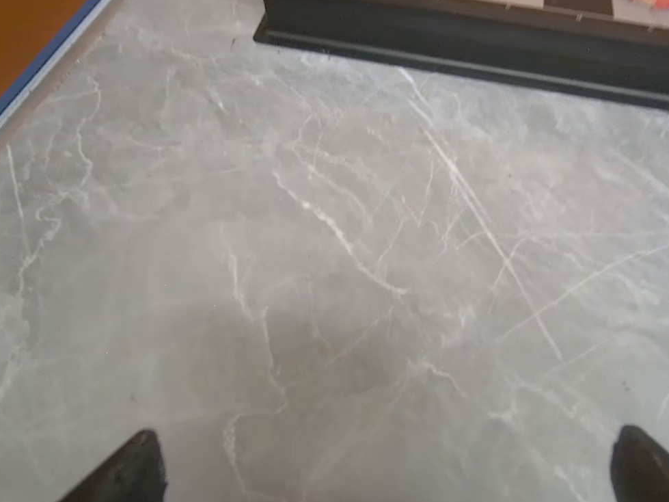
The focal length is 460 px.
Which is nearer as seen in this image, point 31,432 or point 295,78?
point 31,432

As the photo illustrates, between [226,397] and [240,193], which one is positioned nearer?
[226,397]

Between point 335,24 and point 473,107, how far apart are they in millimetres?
87

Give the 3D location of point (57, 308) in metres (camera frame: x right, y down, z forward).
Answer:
(-0.109, 0.020, 0.204)

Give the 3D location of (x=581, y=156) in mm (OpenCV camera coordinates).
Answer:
(126, -45, 216)

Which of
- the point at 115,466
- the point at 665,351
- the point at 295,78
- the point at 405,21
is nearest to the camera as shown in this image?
the point at 115,466

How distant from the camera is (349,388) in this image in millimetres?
180

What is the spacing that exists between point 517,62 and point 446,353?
0.496ft

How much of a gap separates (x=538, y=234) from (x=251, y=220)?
0.429 feet

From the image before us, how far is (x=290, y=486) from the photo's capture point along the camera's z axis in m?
0.169

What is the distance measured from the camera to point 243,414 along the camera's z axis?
0.180 m

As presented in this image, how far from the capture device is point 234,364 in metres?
0.188

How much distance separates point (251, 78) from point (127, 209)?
0.091m

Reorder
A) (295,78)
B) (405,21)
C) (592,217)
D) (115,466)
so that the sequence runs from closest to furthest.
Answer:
(115,466) < (592,217) < (405,21) < (295,78)

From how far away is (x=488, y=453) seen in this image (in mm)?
166

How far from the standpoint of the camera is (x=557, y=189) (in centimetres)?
20.9

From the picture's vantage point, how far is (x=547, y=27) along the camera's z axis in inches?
8.10

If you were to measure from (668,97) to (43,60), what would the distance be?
1.220 ft

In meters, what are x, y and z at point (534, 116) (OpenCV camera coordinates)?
(0.107, -0.068, 0.229)

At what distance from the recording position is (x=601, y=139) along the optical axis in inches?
8.63

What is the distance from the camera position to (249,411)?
0.592 ft

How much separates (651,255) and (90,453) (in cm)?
23.3
